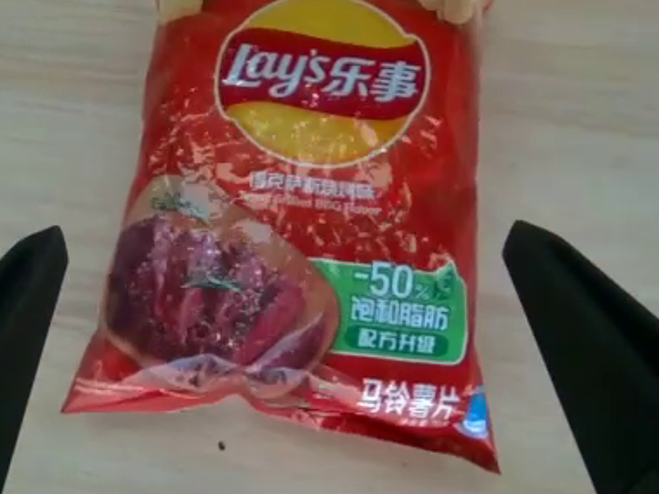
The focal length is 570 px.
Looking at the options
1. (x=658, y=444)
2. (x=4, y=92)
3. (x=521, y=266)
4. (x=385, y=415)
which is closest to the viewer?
(x=658, y=444)

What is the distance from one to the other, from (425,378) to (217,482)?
0.098m

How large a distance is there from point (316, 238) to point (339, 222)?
0.010 meters

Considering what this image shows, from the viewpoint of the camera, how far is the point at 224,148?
0.211 metres

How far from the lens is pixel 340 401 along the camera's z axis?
0.201m

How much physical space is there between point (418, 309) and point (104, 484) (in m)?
0.147

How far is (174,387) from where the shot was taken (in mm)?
198

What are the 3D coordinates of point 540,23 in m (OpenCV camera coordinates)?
(0.104, -0.112, 0.307)

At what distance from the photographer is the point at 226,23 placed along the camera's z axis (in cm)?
22.6

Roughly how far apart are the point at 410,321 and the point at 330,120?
80mm

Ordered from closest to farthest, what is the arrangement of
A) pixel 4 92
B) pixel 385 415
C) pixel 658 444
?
pixel 658 444 < pixel 385 415 < pixel 4 92

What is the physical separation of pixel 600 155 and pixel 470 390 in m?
0.146

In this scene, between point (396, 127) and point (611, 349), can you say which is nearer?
point (611, 349)

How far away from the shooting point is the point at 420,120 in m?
0.226

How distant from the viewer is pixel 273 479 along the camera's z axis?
23.3 centimetres

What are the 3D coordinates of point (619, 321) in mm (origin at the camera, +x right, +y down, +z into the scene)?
(45, 12, 97)

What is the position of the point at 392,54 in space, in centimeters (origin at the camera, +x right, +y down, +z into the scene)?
(2.3, -7.5, 23.0)

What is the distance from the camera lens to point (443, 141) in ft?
0.746

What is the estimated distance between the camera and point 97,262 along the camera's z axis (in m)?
0.247

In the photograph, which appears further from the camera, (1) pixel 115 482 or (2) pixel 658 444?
(1) pixel 115 482

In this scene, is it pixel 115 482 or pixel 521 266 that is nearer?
pixel 521 266

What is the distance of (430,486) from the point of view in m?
0.241

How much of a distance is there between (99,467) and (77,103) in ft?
0.567
